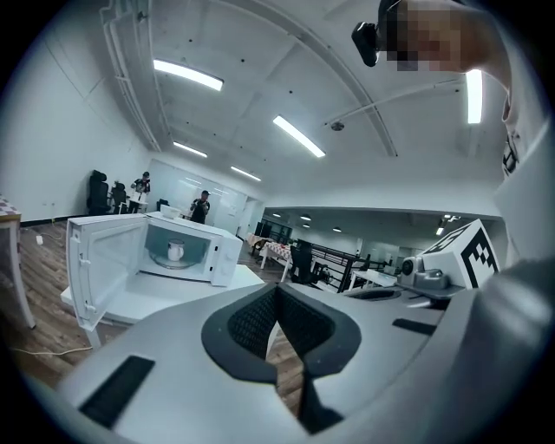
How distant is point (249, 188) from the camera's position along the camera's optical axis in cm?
586.1

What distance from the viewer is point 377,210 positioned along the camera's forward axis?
247.6 cm

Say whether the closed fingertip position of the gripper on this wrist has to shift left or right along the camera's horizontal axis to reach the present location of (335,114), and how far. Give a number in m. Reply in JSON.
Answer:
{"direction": "right", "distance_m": 1.175}

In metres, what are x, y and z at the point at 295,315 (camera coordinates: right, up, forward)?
(0.013, -0.066, 0.079)

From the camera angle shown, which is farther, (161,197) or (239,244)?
(161,197)

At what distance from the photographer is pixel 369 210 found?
8.683ft

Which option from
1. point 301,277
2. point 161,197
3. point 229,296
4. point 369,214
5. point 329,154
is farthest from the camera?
point 369,214

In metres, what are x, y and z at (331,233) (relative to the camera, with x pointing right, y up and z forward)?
(2.482, -0.609, 5.669)

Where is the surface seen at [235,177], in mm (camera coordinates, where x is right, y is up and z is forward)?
(-1862, 1937, 5594)

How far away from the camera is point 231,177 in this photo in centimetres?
552.3

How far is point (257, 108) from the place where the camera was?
254.2 cm

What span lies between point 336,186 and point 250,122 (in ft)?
9.750

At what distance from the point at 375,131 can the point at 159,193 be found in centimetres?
661.3

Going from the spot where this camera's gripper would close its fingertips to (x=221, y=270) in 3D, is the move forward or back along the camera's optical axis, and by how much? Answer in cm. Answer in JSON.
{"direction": "forward", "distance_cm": 45.3}

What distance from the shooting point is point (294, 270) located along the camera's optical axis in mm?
2370

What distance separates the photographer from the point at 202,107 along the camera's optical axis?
2.667 meters

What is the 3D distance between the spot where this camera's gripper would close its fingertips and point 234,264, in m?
0.550

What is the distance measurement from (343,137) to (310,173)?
69.18 inches

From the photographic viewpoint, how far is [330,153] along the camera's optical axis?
3.248 meters

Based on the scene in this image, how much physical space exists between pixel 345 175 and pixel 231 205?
4.495 meters

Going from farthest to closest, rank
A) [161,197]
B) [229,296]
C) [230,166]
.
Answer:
[230,166] > [161,197] > [229,296]

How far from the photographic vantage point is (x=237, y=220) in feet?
18.331

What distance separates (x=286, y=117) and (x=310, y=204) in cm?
250.7

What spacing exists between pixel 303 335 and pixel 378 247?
6.391 meters

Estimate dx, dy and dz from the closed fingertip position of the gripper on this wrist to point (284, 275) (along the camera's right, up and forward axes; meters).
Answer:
(0.167, -1.160, 2.645)

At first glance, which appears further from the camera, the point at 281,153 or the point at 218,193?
the point at 218,193
